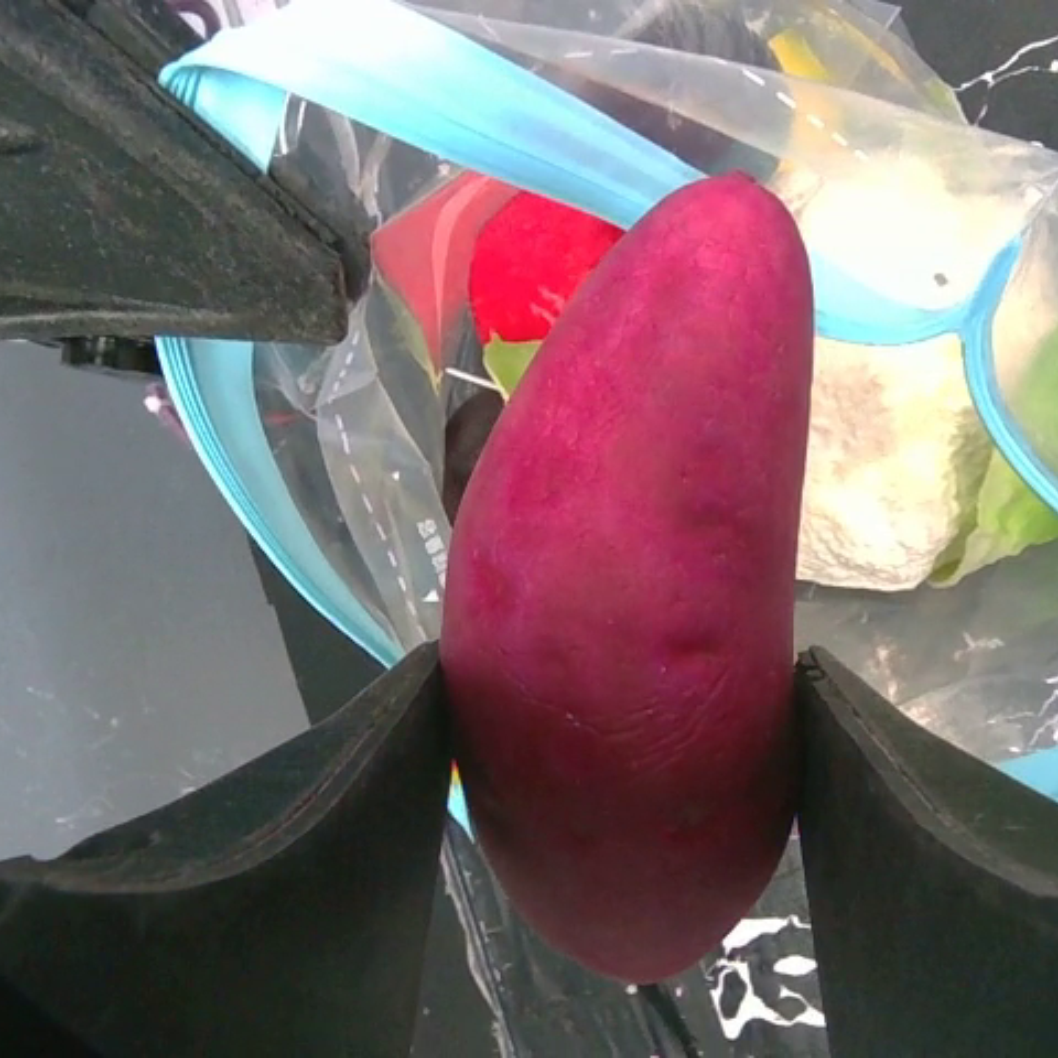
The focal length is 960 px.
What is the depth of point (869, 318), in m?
0.145
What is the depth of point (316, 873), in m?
0.081
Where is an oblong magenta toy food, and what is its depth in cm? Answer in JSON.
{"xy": [624, 538], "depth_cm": 11.4}
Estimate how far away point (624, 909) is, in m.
0.124
